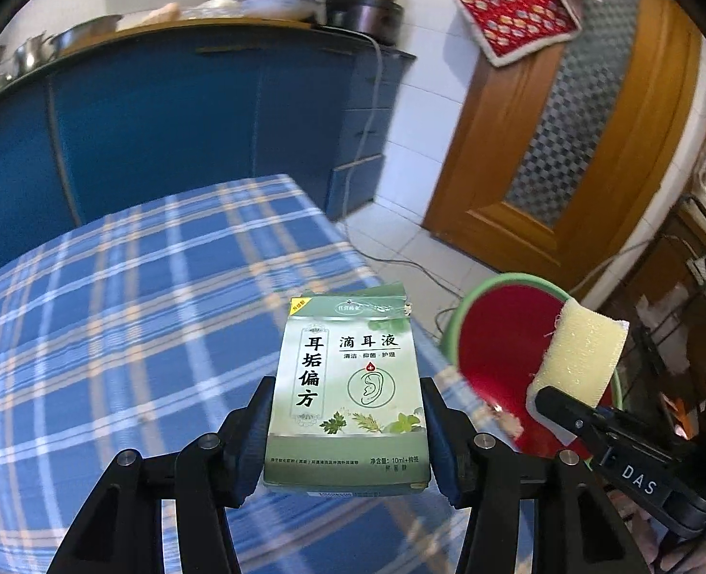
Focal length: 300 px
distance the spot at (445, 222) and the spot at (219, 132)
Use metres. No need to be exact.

~1.02 metres

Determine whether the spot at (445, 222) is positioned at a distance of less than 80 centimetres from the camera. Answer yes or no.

no

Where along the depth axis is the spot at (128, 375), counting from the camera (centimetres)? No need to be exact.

~16 centimetres

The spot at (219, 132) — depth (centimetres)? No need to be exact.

~56 centimetres

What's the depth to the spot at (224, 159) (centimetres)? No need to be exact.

~63 centimetres

